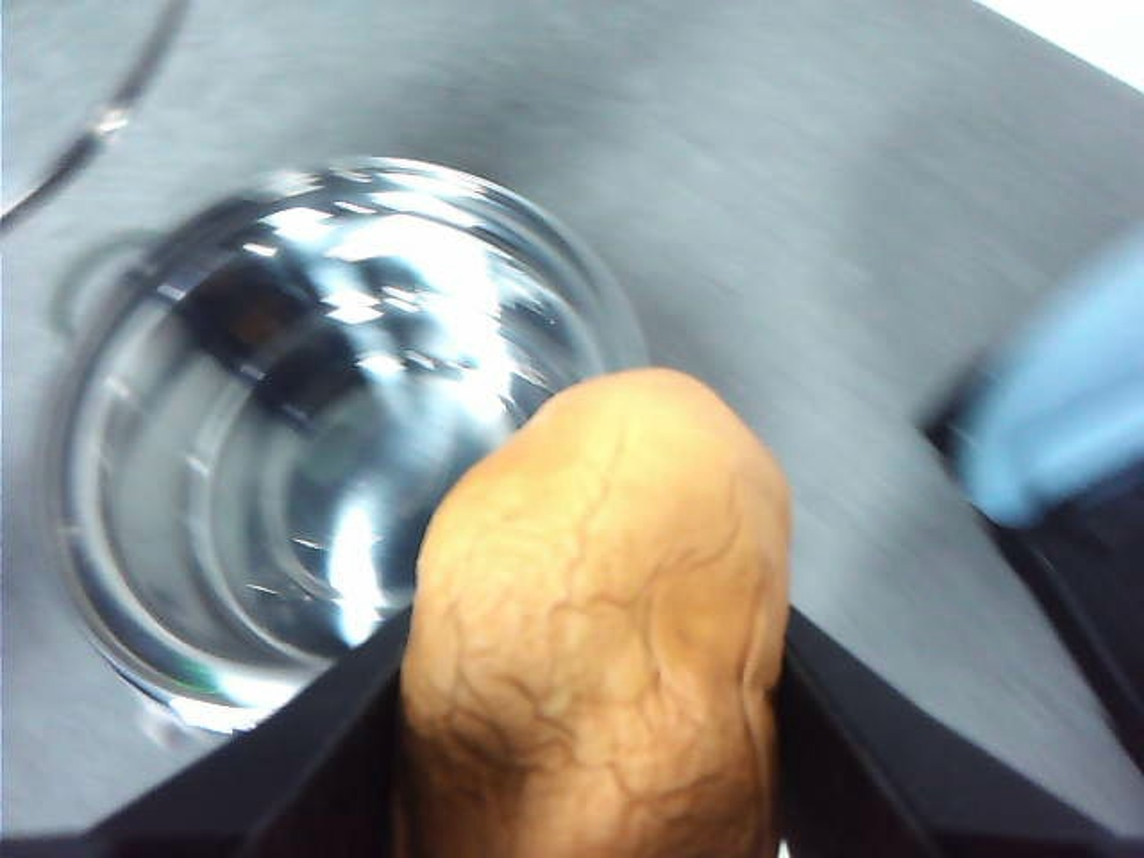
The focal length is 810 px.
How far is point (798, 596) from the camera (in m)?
0.422
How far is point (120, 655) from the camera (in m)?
0.289
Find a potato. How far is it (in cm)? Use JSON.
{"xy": [590, 671], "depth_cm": 8.2}
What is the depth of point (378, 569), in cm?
39.2
